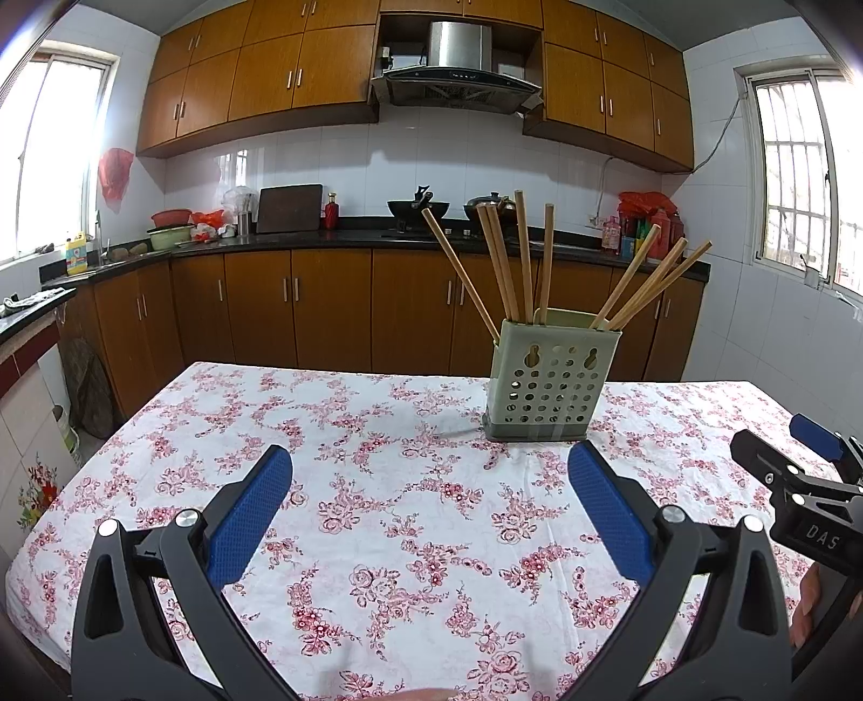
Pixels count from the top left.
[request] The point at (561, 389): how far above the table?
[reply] 6.9 centimeters
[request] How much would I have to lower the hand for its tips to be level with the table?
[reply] 14.7 centimeters
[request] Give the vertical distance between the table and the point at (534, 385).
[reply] 7.2 centimeters
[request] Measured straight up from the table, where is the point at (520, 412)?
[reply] 3.8 centimeters
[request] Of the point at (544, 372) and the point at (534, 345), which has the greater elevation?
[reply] the point at (534, 345)
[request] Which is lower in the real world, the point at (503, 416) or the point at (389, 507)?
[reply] the point at (389, 507)
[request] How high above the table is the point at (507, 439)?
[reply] 0.0 centimeters
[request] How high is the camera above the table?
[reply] 23.0 centimeters
